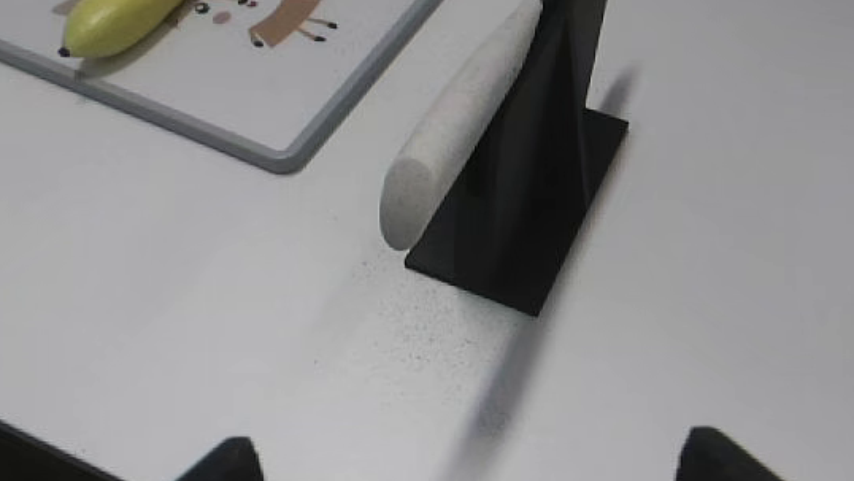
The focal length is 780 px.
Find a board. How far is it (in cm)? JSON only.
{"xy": [259, 67], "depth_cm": 48.7}
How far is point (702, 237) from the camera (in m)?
0.43
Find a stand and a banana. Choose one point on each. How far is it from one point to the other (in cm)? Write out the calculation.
Stand: at (505, 226), depth ≈ 38.2 cm
Banana: at (121, 11), depth ≈ 46.8 cm
Difference in the image plane ≈ 26.5 cm
Depth difference = 46.8 - 38.2 = 8.6 cm
Total distance = sqrt(difference in the image plane^2 + depth difference^2) = sqrt(26.5^2 + 8.6^2) = 27.9 cm
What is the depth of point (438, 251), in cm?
41.6
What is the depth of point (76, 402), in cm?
36.5
